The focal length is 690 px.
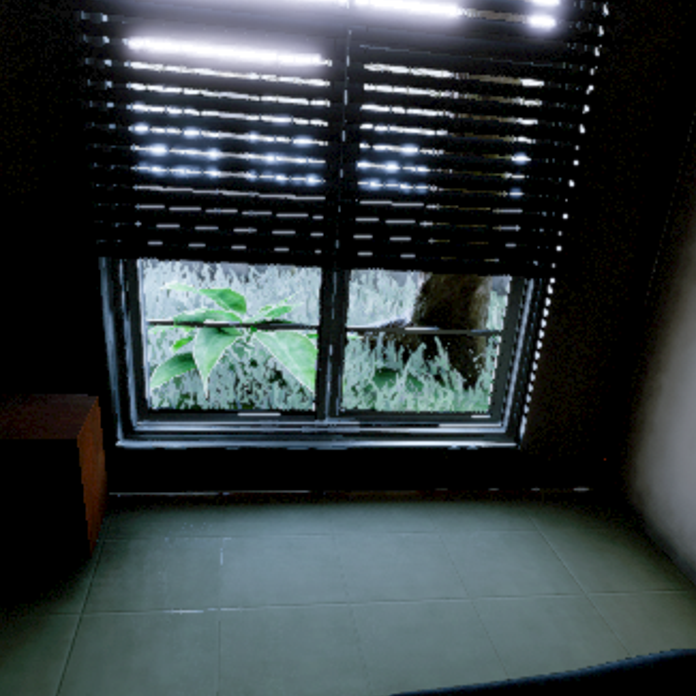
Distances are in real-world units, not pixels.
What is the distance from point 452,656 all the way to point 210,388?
11.8 feet

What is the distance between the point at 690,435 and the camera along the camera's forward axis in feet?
9.75

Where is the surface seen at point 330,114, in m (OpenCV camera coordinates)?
(-0.06, -0.88, 2.87)

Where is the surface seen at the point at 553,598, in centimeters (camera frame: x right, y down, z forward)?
(85, 103, 267)

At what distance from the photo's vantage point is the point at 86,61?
2.74 meters

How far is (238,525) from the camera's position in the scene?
3.05 meters

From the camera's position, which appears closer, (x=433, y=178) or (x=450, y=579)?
(x=450, y=579)

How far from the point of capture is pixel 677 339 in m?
3.13

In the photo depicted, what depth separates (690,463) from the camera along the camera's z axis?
2.95m

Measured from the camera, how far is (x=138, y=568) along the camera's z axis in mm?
2684

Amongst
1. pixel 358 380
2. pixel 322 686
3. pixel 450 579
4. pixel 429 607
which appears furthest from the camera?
pixel 358 380

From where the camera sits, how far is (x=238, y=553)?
2.83 meters

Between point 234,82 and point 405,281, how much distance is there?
703 centimetres

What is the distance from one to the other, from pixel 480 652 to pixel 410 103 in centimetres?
212

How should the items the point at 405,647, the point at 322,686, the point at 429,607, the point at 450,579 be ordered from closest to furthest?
1. the point at 322,686
2. the point at 405,647
3. the point at 429,607
4. the point at 450,579

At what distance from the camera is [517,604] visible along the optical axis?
261 cm

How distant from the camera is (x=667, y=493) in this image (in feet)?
10.1

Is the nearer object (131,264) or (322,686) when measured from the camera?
(322,686)

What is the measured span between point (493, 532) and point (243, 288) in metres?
6.26

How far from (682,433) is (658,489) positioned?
0.31 meters

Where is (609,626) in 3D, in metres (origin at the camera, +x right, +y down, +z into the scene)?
(1.02, 1.08, 2.52)

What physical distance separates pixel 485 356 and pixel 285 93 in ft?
14.0

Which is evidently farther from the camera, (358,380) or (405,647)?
(358,380)
